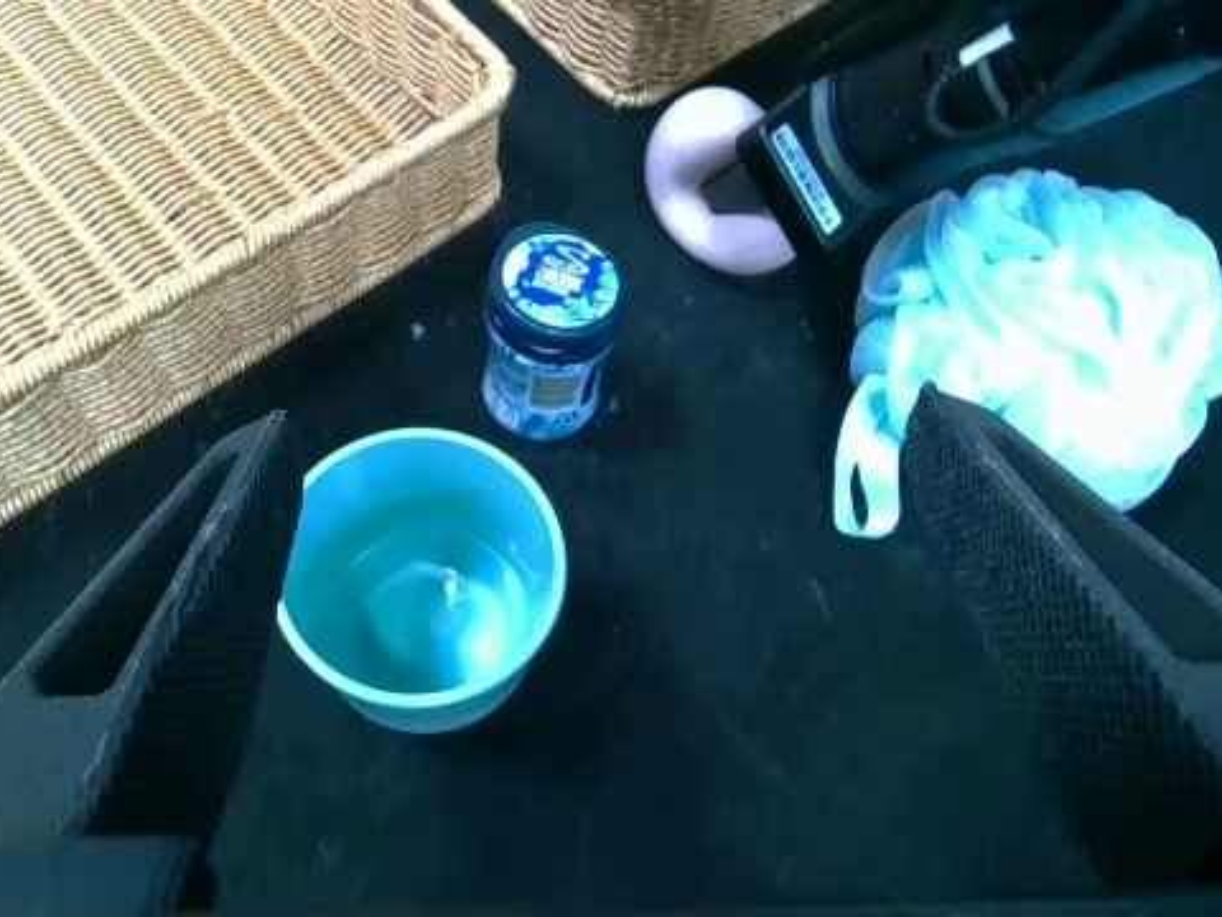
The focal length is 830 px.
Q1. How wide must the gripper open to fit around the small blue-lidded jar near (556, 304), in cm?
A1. Looks like 4.5 centimeters.

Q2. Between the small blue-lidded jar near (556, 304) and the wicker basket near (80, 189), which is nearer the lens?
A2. The small blue-lidded jar, by the look of it.

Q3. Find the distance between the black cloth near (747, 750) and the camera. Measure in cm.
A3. Looks like 29.6 centimeters.

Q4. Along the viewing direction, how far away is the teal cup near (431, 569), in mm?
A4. Roughly 306 millimeters.

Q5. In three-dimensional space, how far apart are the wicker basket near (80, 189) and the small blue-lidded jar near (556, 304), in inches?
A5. Somewhere around 9.5 inches.

